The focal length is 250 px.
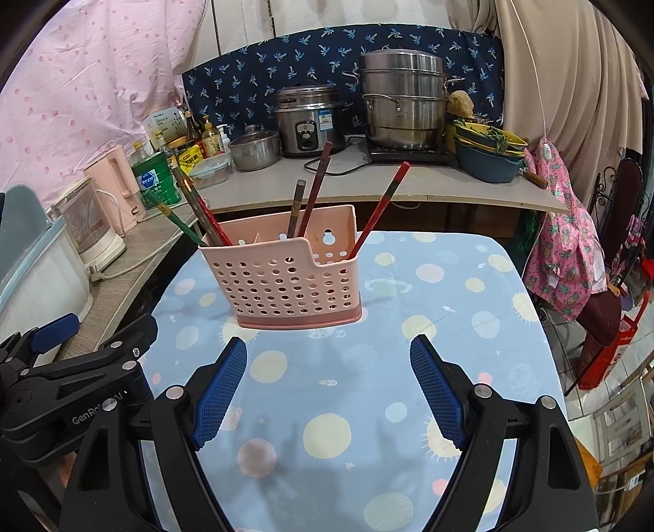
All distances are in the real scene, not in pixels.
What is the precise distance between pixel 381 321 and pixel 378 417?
0.135m

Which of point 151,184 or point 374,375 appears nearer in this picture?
point 374,375

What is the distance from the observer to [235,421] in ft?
0.827

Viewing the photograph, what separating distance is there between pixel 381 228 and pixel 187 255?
55.7 centimetres

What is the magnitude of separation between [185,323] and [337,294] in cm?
26.8

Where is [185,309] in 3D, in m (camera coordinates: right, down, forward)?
(-0.255, 0.061, 0.398)

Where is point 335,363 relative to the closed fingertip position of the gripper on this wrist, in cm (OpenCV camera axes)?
(0.7, 7.3, 17.1)

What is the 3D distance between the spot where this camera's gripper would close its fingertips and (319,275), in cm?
16.4

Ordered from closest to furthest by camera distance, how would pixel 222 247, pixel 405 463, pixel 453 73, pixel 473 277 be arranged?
pixel 405 463
pixel 222 247
pixel 473 277
pixel 453 73

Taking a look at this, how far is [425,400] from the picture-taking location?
24.7 cm

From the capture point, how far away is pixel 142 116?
68.0 centimetres

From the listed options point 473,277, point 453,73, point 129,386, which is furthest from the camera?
point 453,73

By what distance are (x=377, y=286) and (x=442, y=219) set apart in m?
0.455

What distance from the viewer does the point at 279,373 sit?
0.977 ft

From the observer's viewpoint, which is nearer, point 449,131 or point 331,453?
point 331,453

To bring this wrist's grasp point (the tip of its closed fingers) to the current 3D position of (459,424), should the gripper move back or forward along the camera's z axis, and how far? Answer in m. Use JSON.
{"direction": "back", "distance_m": 0.066}

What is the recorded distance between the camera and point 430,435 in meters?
0.215

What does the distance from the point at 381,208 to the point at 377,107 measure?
22.26 inches

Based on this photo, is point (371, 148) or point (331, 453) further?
point (371, 148)

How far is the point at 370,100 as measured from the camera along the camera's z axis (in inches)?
24.02

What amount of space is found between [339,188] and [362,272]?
0.922 ft

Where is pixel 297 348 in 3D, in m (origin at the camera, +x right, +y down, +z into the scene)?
(-0.041, 0.096, 0.323)

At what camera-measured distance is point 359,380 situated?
0.917 ft

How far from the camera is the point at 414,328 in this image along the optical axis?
0.321 meters

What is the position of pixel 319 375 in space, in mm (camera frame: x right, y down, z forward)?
(-12, 121, 291)

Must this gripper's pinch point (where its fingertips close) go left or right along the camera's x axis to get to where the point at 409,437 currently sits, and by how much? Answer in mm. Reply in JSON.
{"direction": "right", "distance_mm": 84}

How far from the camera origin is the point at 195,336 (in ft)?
1.159
